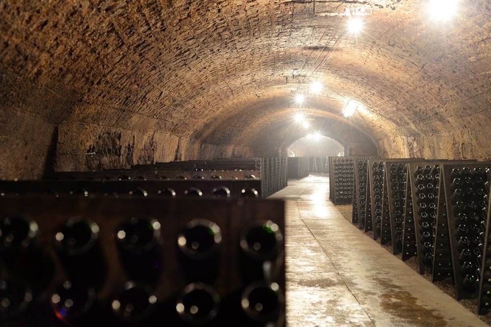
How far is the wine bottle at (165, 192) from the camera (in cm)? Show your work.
Opposite edges: (157, 192), (175, 193)
Real span ≈ 13.0 cm
Apparent span = √((175 − 157)² + (193 − 192)²) = 18 px
Focal length ≈ 420 px
Distance = focal length × real span ÷ apparent span = 420 × 13.0 ÷ 18 = 303.3 cm
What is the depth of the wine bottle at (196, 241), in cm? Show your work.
Opposite edges: (176, 239), (222, 239)
Real span ≈ 17.4 cm
Apparent span = 222 − 176 = 46 px
Distance = focal length × real span ÷ apparent span = 420 × 17.4 ÷ 46 = 158.9 cm
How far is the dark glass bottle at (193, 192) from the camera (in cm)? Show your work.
Opposite edges: (184, 192), (202, 193)
Real span ≈ 12.6 cm
Apparent span = √((202 − 184)² + (193 − 192)²) = 18 px
Distance = focal length × real span ÷ apparent span = 420 × 12.6 ÷ 18 = 294.0 cm
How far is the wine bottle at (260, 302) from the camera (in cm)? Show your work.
Opposite edges: (240, 303), (284, 303)
Real span ≈ 16.1 cm
Apparent span = 284 − 240 = 44 px
Distance = focal length × real span ÷ apparent span = 420 × 16.1 ÷ 44 = 153.7 cm
